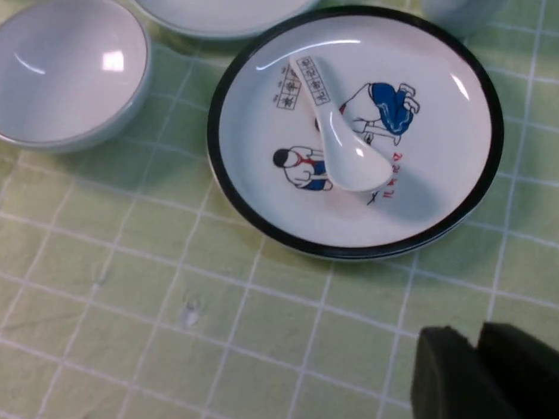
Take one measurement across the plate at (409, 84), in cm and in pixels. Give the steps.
True span ≈ 18.7 cm
Edges: (207, 132), (503, 132)
Apparent span = 503 − 207 = 296 px
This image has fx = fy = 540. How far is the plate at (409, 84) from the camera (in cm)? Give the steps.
Distance = focal length × true span ÷ apparent span = 540 × 18.7 ÷ 296 = 34.1 cm
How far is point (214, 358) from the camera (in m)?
0.325
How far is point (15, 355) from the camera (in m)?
0.339
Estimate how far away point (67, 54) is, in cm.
42.5
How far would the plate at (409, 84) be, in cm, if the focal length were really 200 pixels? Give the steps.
Distance = focal length × true span ÷ apparent span = 200 × 18.7 ÷ 296 = 12.6 cm
